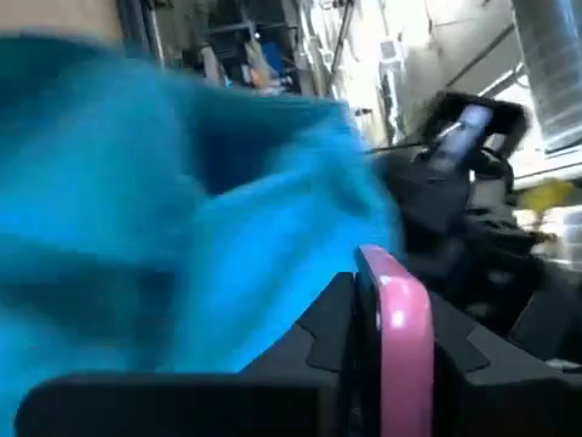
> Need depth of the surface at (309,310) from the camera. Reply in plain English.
The range from the camera to the surface at (309,310) is 0.080 m.
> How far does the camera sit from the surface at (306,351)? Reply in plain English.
The picture puts the surface at (306,351) at a depth of 0.063 m.
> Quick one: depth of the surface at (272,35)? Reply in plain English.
The z-distance from the camera to the surface at (272,35) is 4.704 m.
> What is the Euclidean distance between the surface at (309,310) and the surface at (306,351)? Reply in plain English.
Between the surface at (309,310) and the surface at (306,351), the distance is 0.017 m.
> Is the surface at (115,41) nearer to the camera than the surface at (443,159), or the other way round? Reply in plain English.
The nearer to the camera, of the surface at (443,159) and the surface at (115,41), is the surface at (443,159).
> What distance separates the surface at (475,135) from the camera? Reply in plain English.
In this image, the depth of the surface at (475,135) is roughly 0.209 m.
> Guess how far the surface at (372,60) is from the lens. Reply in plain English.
From the lens, the surface at (372,60) is about 4.597 m away.
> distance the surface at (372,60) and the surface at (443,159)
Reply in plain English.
The estimated distance from the surface at (443,159) to the surface at (372,60) is 4.841 m.
